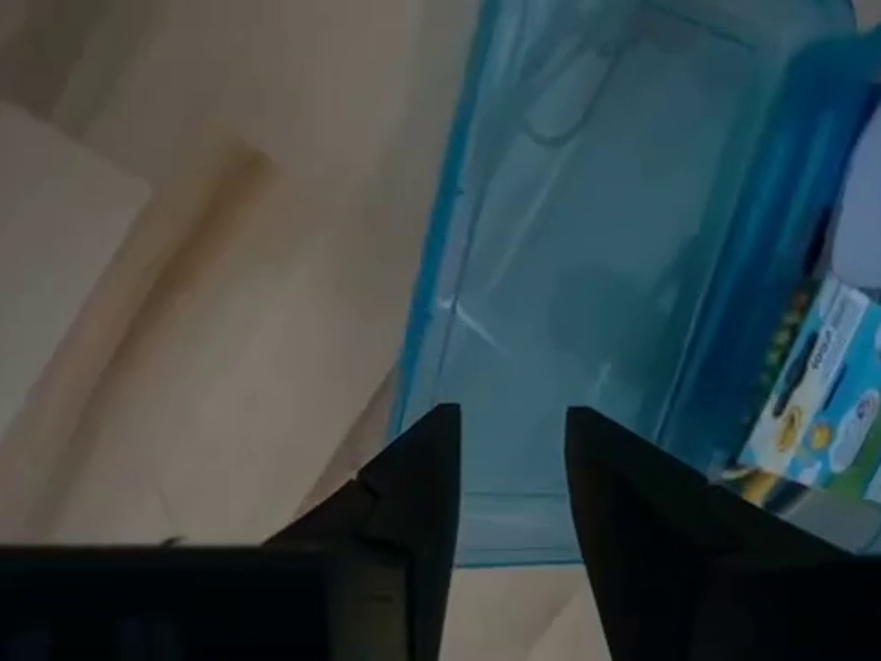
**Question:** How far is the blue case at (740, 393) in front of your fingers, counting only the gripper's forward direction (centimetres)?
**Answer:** 9.6

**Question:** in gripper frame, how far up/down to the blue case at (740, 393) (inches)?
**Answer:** down: 1.4

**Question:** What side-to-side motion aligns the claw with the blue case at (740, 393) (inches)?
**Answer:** right: 3.4

